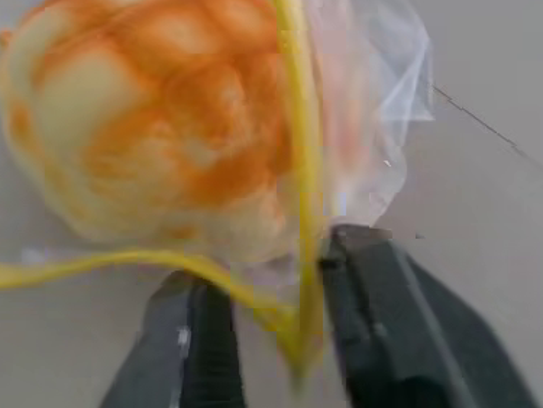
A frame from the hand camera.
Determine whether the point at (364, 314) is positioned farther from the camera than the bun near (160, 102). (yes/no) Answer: No
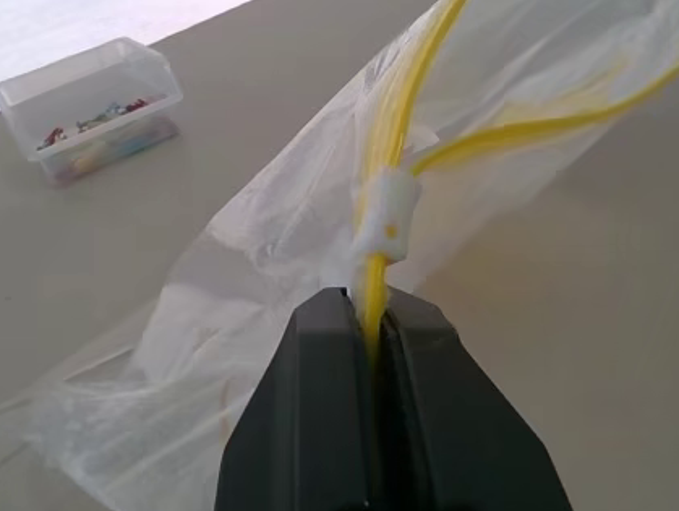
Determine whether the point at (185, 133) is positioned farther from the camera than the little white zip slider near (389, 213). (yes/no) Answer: Yes
